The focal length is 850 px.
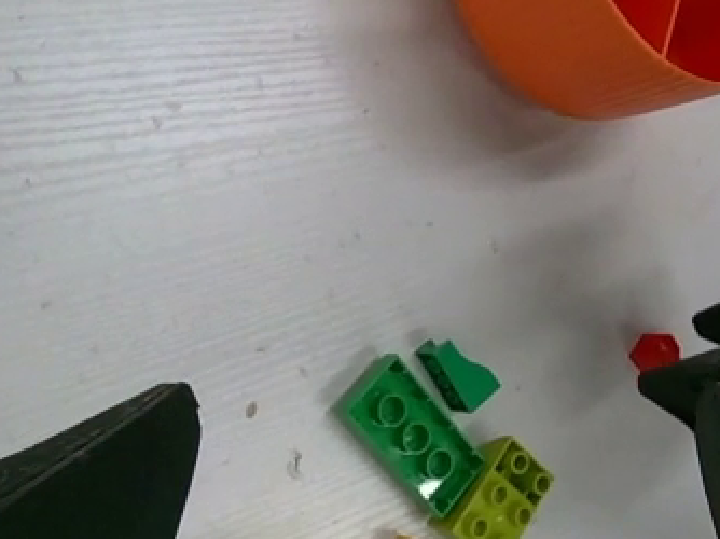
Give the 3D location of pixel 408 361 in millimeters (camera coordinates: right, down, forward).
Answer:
(20, 38, 346)

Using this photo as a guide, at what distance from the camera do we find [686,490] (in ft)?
1.370

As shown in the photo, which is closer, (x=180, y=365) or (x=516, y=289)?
(x=180, y=365)

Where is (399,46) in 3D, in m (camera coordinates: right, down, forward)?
(0.017, -0.092, 0.354)

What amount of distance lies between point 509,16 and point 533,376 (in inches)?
6.14

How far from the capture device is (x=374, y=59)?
13.70 inches

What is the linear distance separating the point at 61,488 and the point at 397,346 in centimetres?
24.2

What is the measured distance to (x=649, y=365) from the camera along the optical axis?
0.393 meters

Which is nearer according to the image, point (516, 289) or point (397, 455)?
point (397, 455)

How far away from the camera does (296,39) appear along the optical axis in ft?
1.092

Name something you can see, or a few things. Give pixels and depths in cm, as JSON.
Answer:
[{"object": "green lego", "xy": [404, 434], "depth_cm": 33.0}]

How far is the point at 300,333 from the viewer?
326mm

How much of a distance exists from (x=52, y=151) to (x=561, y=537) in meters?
0.266

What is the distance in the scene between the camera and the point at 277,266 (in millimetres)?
323

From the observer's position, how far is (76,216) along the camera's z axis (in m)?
0.293

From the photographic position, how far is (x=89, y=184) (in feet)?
0.968

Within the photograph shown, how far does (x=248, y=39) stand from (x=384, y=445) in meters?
0.162

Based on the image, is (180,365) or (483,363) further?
(483,363)
